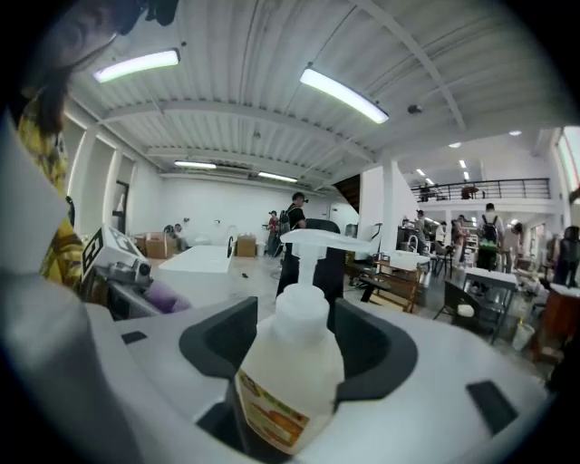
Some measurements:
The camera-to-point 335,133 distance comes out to 2.27 metres.
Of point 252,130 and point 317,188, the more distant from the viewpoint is point 317,188.
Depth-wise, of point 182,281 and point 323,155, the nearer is point 182,281.
